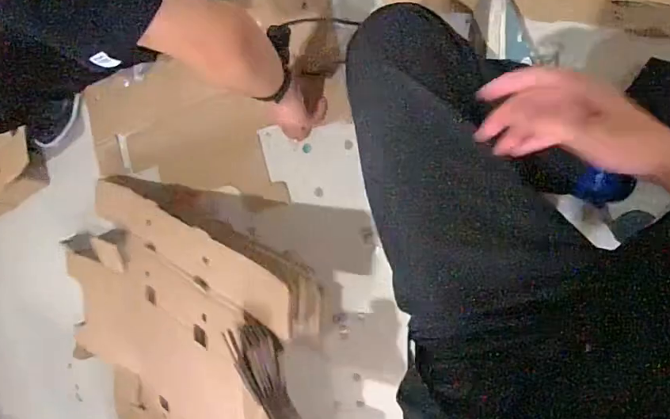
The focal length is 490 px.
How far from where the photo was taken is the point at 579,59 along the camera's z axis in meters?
0.642

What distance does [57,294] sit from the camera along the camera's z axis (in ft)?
3.827

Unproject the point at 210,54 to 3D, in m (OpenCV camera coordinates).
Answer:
(-0.127, -0.144, 0.448)

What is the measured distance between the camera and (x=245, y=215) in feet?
2.911

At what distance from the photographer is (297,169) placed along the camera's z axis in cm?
84.6

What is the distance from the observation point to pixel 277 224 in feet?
2.867

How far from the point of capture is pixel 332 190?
842mm

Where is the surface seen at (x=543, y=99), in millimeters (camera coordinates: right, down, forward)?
(161, -87, 348)

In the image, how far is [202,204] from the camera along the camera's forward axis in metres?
0.909

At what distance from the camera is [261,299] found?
2.165 ft

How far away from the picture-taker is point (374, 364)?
0.885 meters
